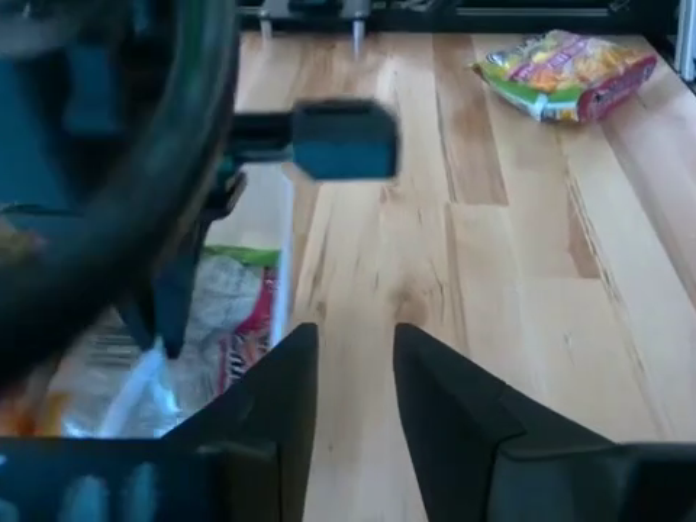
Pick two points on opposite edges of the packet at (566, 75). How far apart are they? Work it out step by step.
Real size ≈ 14.6 cm
Edge pixels: (474, 70), (645, 81)
Apparent size = √((645 - 474)² + (81 - 70)²) = 171 px
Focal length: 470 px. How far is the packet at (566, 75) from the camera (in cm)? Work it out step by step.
Depth = focal length · real size / apparent size = 470 · 14.6 / 171 = 40.1 cm
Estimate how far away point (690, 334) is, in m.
0.243
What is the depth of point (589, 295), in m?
0.264
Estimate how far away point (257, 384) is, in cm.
7.2
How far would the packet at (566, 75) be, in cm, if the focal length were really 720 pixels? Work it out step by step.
Depth = focal length · real size / apparent size = 720 · 14.6 / 171 = 61.5 cm
